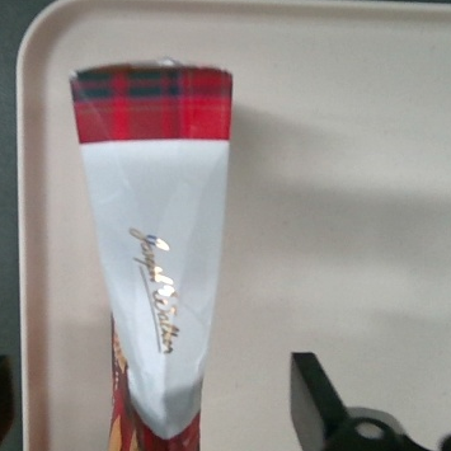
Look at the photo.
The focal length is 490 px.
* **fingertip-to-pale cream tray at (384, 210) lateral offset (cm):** right by 10.4
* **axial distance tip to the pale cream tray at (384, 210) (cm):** 6.8
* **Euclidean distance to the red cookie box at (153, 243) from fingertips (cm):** 6.4
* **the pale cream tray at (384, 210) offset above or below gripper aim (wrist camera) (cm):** up by 3.8
